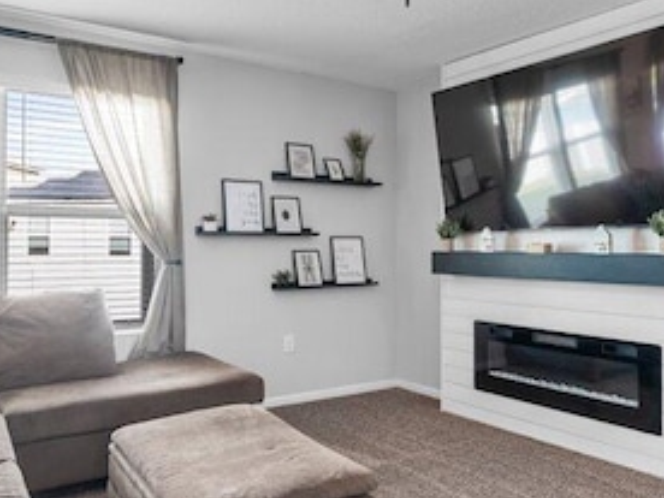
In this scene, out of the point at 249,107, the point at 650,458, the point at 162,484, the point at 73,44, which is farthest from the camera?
the point at 249,107

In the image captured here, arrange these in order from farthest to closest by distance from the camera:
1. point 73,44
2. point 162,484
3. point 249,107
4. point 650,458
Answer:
point 249,107, point 73,44, point 650,458, point 162,484

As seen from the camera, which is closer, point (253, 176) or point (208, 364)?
point (208, 364)

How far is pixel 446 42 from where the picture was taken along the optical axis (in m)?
3.91

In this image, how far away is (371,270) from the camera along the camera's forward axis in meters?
5.00

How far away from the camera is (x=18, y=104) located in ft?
12.0

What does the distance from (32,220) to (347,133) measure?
232 centimetres

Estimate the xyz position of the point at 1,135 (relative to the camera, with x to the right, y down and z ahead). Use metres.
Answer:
(-1.87, -0.65, 3.60)

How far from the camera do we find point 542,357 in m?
3.76

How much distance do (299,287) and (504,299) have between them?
1466mm

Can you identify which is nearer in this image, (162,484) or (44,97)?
(162,484)

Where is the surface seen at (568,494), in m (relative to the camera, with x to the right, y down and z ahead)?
(1.12, 1.15, 2.89)

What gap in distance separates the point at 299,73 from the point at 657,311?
2.92 meters

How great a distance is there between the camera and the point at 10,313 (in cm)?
328

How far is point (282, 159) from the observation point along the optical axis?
4.54 metres

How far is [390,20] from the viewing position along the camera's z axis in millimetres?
3523

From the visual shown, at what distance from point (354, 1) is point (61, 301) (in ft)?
7.34

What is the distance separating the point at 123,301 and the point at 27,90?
138cm

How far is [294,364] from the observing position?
4586 millimetres

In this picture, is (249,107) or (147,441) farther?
(249,107)

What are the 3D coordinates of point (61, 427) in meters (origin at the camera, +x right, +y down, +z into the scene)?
(-1.22, 0.81, 2.89)

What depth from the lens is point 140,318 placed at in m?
4.05

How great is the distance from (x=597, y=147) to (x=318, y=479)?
7.79 feet
